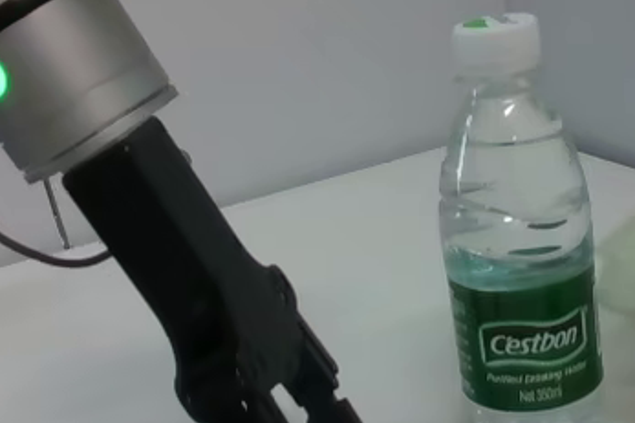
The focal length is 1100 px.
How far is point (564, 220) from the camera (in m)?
0.419
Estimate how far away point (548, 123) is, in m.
0.417
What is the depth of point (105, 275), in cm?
75.8
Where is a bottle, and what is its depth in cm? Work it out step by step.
Position in the image: (515, 206)
Edges: (444, 248), (592, 234)
Apparent size = √((592 - 444)² + (248 - 234)²) = 149 px
Real size ≈ 5.7 cm
Distance = focal length × real size / apparent size = 1100 × 5.7 / 149 = 42.1 cm
